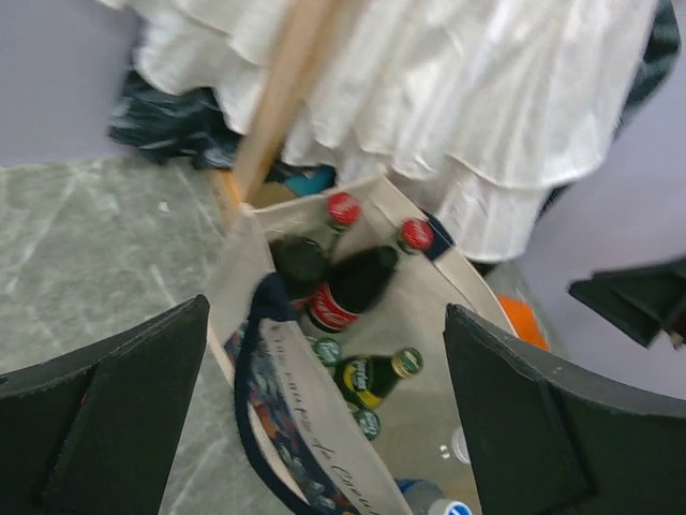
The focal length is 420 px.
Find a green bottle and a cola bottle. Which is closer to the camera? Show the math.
Green bottle: pixel (366, 380), depth: about 43.2 cm
Cola bottle: pixel (356, 284), depth: about 39.1 cm
Comparison: 39.1 < 43.2
Closer: cola bottle
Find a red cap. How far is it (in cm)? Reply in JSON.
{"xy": [344, 208], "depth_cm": 31.1}
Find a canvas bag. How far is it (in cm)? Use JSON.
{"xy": [308, 450], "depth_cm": 34.8}
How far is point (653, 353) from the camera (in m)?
0.698
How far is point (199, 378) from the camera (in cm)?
48.2
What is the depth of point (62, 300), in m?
0.454
